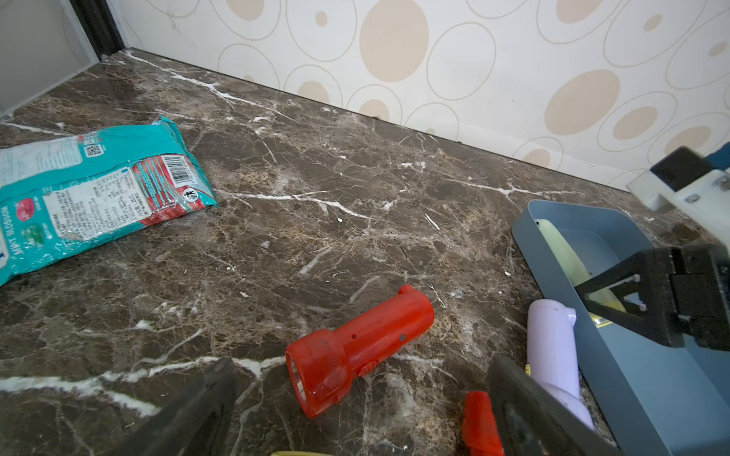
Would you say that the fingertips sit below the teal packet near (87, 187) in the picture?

Yes.

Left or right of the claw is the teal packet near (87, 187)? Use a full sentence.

The teal packet near (87, 187) lies to the gripper's left.

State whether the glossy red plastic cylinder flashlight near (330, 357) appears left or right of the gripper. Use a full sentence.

From the hand's current position, the glossy red plastic cylinder flashlight near (330, 357) is to the left.

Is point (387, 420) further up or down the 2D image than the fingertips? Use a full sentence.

In the 2D image, point (387, 420) appears further down.

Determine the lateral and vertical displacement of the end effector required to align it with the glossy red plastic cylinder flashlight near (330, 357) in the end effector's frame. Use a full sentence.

Aligning the claw with the glossy red plastic cylinder flashlight near (330, 357) in the gripper frame takes 0.020 metres to the left and 0.059 metres down.

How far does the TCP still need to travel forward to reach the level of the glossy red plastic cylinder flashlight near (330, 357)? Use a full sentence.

Along the tool axis, the glossy red plastic cylinder flashlight near (330, 357) sits beyond the tool tip by 0.051 metres.

